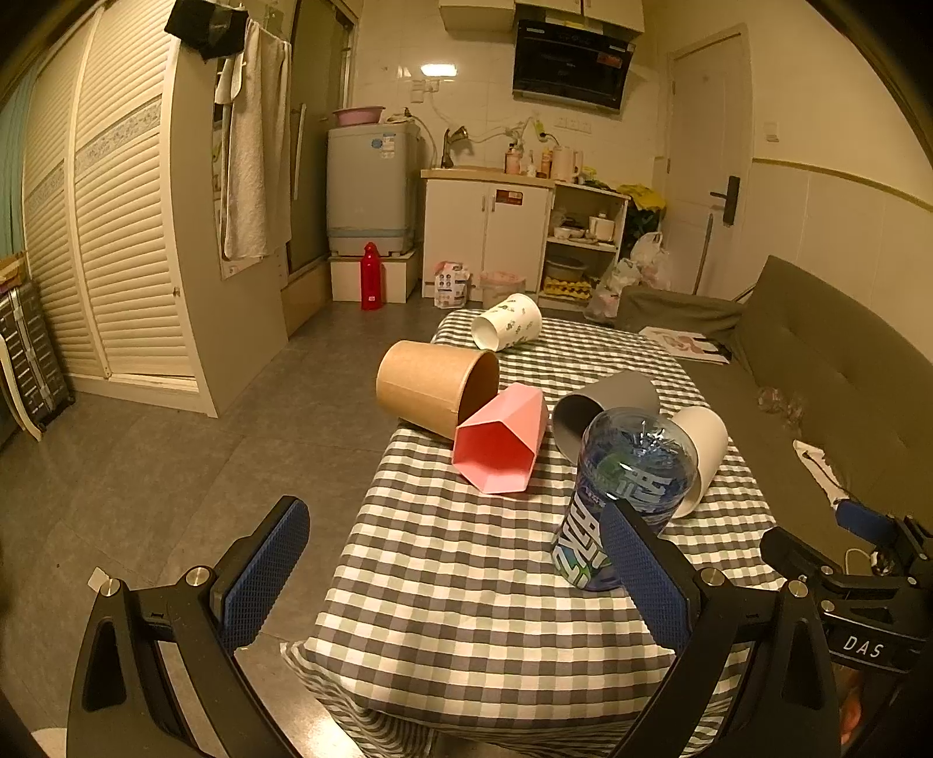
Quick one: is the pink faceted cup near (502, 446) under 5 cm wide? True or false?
false
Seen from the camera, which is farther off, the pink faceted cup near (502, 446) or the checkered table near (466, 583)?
The pink faceted cup is farther.
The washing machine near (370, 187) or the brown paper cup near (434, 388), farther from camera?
The washing machine is deeper.
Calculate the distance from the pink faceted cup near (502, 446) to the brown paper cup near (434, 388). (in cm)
Roughly 7.5 cm in a straight line.
